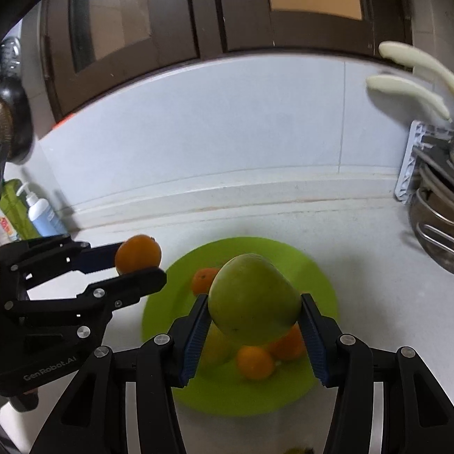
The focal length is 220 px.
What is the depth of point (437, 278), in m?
0.23
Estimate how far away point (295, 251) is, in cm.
26.9
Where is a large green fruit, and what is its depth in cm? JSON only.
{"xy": [254, 305], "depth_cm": 9.5}
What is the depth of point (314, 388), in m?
0.17
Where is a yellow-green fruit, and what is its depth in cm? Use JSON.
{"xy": [219, 349], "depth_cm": 17.2}
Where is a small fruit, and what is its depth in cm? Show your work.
Pixel: (201, 283)
Endpoints: (195, 296), (209, 267)
Apparent size = sqrt((209 - 195)^2 + (296 - 267)^2) = 32 px
True size ≈ 3.6 cm
Distance = focal length * true size / apparent size = 220 * 3.6 / 32 = 24.8 cm
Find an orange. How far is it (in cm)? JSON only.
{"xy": [139, 253], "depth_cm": 12.3}
